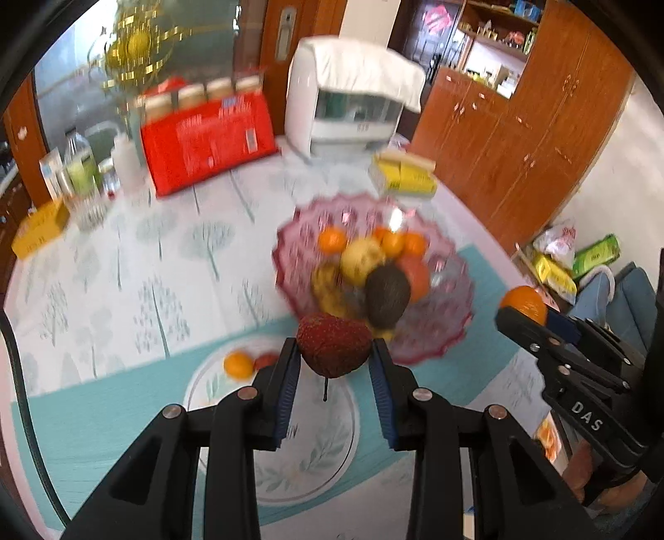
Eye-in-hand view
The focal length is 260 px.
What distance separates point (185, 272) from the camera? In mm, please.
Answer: 333 mm
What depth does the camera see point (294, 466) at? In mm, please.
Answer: 223 mm
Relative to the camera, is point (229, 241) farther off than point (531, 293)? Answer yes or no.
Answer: yes
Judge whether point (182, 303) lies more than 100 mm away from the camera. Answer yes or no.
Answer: yes
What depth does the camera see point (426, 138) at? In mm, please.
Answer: 1891 mm
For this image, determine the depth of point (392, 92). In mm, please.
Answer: 420 mm
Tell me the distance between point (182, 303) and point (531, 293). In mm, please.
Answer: 383 mm
